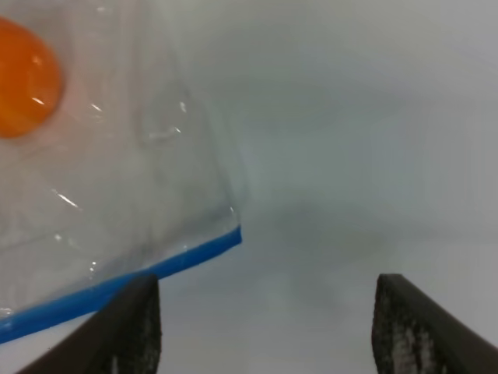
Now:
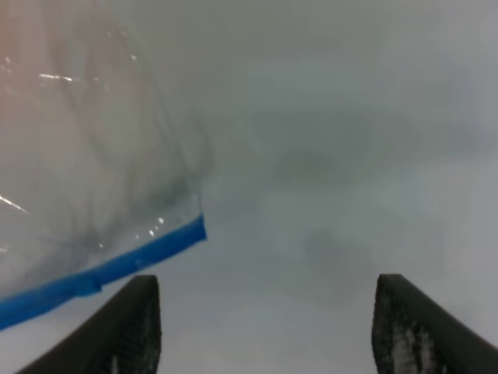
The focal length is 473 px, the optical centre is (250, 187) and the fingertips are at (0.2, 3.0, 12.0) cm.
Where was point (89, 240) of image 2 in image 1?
[144, 248]
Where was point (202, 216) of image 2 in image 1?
[240, 226]
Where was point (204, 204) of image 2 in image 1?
[241, 219]
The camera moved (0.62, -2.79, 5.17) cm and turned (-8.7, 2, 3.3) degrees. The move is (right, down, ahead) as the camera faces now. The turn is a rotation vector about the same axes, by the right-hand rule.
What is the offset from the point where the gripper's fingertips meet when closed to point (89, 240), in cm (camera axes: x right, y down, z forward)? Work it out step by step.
Match in image 1: (144, 248)
Lens distortion: small
Corrected for the turn = (144, 248) rotated by (8.7, -2, -3.3) degrees = (129, 183)
Parallax in y = 183 - 240 = -57 px
Pixels from centre = 183 - 187 = -4 px
Depth = (focal length × move down - pixels from centre × move ahead) / parallax = (473 × (-2.79) - (-4) × 5.17) / (-57) = (-1319.67 - (-20.68)) / (-57) = -1298.99 / (-57) = 22.8 cm
Right of the camera = (x - centre x) × depth / focal length = (89 - 250) × 22.8 / 473 = -7.8 cm
Down from the camera = (y - centre y) × depth / focal length = (240 - 187) × 22.8 / 473 = 2.6 cm
From the fingertips = (right, down, depth) - fingertips = (-7.8, 2.6, 22.8) - (0.2, 3.0, 12.0) = (-8.0, -0.4, 10.8) cm
Between the fingers? no
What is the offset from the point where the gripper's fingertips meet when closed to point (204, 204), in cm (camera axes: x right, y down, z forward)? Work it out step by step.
Match in image 1: (241, 219)
Lens distortion: small
Corrected for the turn = (241, 219) rotated by (8.7, -2, -3.3) degrees = (224, 148)
Parallax in y = 148 - 204 = -56 px
Pixels from centre = 148 - 187 = -39 px
Depth = (focal length × move down - pixels from centre × move ahead) / parallax = (473 × (-2.79) - (-39) × 5.17) / (-56) = (-1319.67 - (-201.63)) / (-56) = -1118.04 / (-56) = 20.0 cm
Right of the camera = (x - centre x) × depth / focal length = (204 - 250) × 20.0 / 473 = -1.9 cm
Down from the camera = (y - centre y) × depth / focal length = (204 - 187) × 20.0 / 473 = 0.7 cm
From the fingertips = (right, down, depth) - fingertips = (-1.9, 0.7, 20.0) - (0.2, 3.0, 12.0) = (-2.1, -2.3, 8.0) cm
Between the fingers? no
